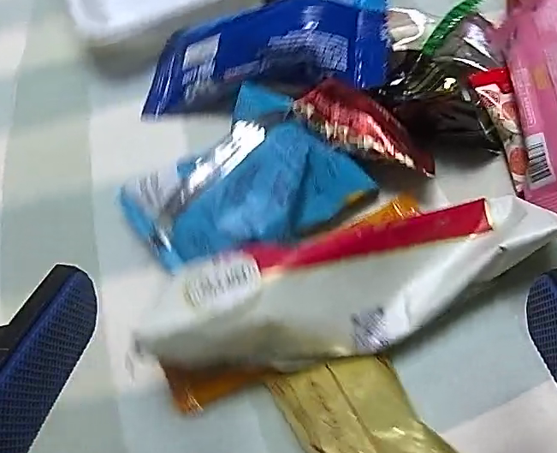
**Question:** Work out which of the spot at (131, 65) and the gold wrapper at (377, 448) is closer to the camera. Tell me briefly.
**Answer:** The gold wrapper at (377, 448) is in front.

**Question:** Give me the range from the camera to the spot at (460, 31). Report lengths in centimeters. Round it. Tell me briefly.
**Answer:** Roughly 29 centimeters.

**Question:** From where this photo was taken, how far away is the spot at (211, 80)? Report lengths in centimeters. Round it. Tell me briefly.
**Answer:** Approximately 30 centimeters.

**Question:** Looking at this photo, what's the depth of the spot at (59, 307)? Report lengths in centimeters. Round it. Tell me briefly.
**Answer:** Estimated at 9 centimeters.

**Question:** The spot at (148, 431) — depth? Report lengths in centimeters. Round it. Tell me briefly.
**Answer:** Its depth is about 22 centimeters.

